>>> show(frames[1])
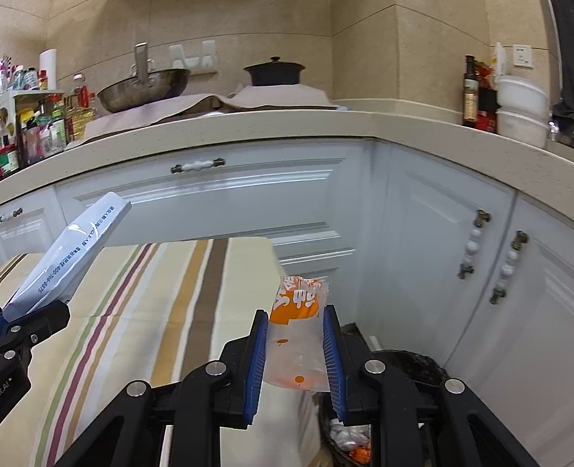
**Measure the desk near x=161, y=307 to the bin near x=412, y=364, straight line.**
48.7 cm

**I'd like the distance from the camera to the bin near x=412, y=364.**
46.3 cm

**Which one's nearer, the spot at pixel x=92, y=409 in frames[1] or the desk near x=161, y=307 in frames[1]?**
The spot at pixel x=92, y=409 in frames[1]

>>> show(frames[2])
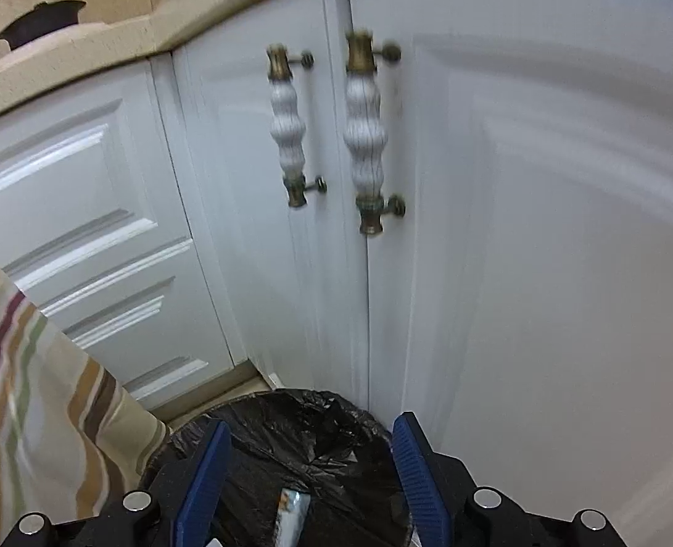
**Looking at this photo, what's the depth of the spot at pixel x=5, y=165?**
36.4 cm

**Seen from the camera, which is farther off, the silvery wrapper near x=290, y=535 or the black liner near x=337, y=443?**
The black liner

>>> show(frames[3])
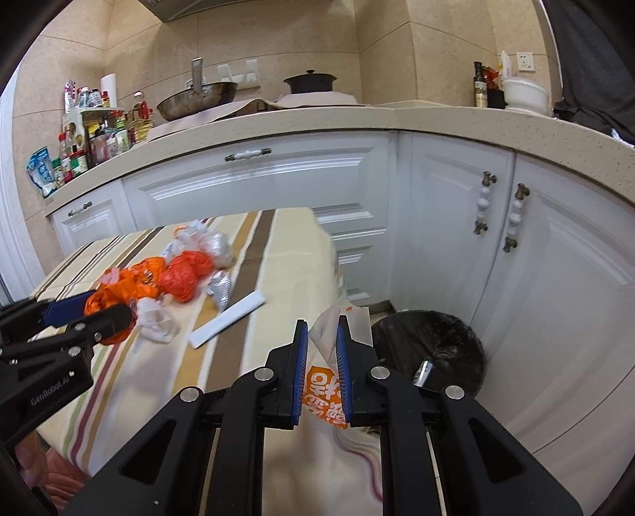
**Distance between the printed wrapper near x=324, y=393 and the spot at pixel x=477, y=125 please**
44.4 cm

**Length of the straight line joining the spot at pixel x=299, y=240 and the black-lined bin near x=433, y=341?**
40.0 cm

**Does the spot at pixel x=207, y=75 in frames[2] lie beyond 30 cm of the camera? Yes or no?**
Yes

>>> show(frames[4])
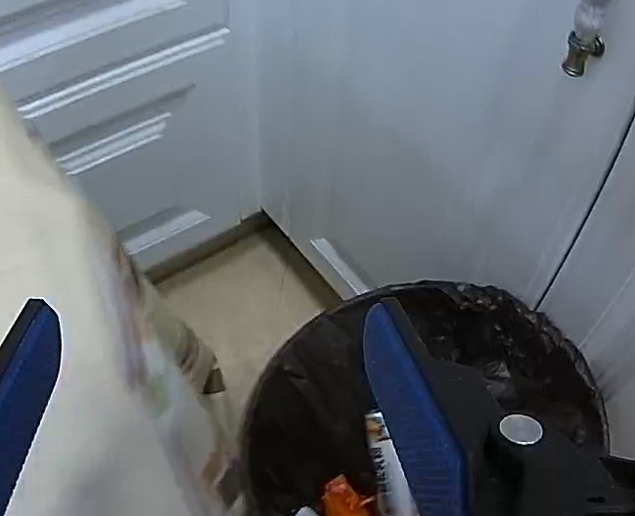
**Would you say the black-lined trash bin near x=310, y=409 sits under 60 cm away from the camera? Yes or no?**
Yes

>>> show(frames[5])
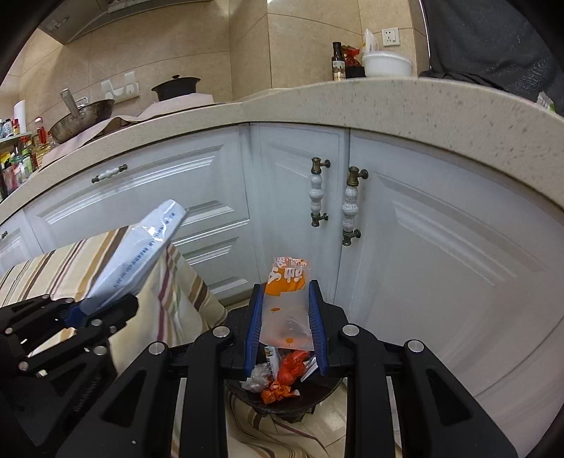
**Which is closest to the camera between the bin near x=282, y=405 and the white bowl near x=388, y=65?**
The bin

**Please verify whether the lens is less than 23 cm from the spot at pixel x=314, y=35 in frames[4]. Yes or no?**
No

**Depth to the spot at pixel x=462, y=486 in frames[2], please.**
7.7 cm

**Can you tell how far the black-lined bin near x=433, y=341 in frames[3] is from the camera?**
51.6 cm

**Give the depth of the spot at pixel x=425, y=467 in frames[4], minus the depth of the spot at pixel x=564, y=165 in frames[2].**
-4.3 cm

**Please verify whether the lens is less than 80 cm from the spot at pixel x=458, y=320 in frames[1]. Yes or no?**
Yes

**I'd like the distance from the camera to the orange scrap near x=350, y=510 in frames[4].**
46.2 cm

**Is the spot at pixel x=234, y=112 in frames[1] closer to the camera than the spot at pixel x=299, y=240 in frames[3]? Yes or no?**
No

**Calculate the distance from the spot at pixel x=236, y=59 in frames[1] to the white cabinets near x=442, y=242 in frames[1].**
100.5 cm

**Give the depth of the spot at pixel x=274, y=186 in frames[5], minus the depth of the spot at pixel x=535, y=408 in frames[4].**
7.8 cm

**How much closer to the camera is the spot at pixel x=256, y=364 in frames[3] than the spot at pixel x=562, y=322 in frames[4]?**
27.7 cm

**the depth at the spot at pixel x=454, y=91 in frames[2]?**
16.2 cm

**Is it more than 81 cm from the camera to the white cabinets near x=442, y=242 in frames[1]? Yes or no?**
No

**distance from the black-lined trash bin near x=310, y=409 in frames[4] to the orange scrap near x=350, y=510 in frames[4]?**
9.4 cm

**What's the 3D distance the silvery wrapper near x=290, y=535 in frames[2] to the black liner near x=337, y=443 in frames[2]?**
11.7 cm

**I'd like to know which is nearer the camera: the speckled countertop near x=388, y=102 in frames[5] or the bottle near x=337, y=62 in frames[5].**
The speckled countertop

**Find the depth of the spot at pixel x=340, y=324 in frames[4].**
46.7 cm

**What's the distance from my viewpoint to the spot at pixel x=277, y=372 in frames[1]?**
10.4 cm

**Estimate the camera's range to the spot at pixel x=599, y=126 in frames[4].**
34.4 cm

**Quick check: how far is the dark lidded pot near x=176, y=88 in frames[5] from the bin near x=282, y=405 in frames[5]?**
99.2 cm

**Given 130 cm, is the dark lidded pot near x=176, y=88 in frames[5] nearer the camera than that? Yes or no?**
Yes

